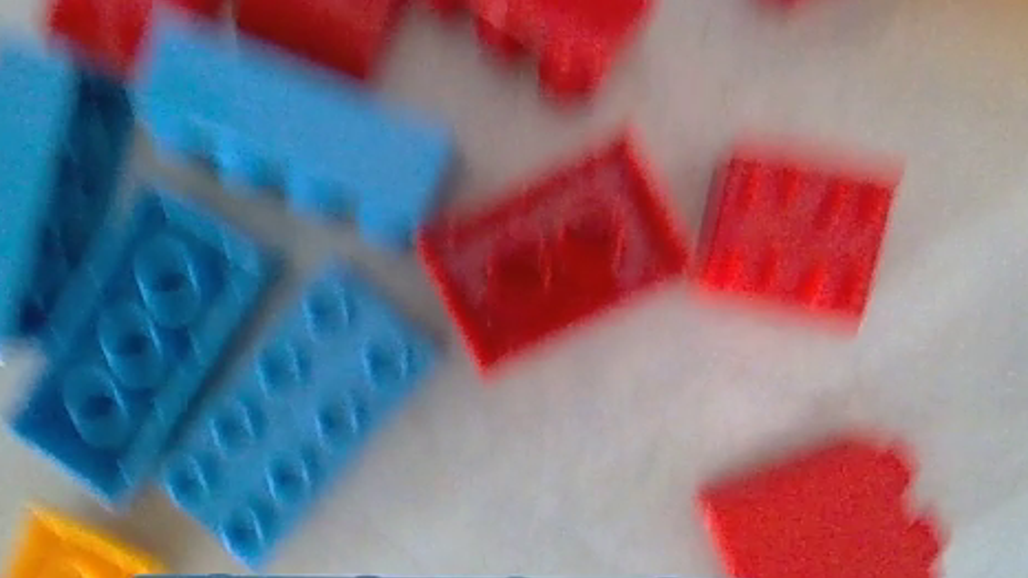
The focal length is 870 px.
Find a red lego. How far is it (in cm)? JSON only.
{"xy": [530, 265], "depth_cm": 17.5}
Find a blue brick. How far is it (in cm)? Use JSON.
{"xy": [157, 303], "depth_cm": 18.5}
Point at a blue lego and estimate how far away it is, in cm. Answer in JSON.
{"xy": [338, 360], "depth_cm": 18.2}
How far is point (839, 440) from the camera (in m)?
0.188
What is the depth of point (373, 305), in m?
0.179
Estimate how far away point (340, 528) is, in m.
0.205
